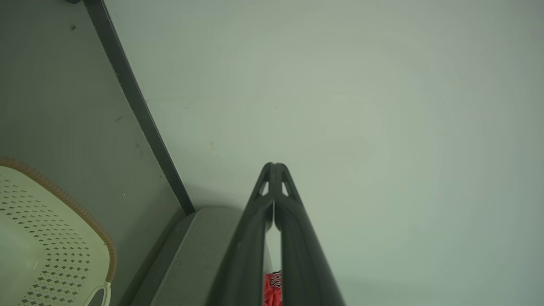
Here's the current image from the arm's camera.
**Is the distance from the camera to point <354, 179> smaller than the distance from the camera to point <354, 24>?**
No.

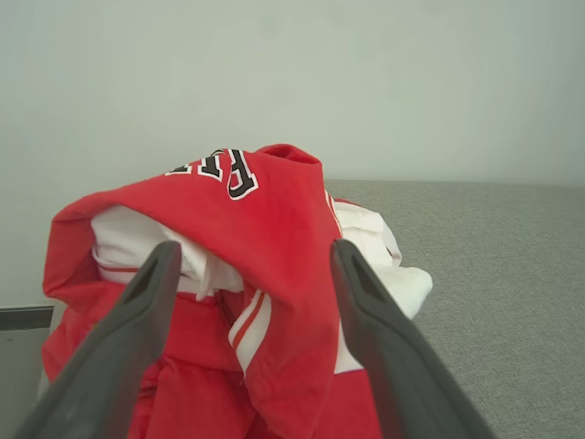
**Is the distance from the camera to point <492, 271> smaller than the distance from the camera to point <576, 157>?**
Yes.

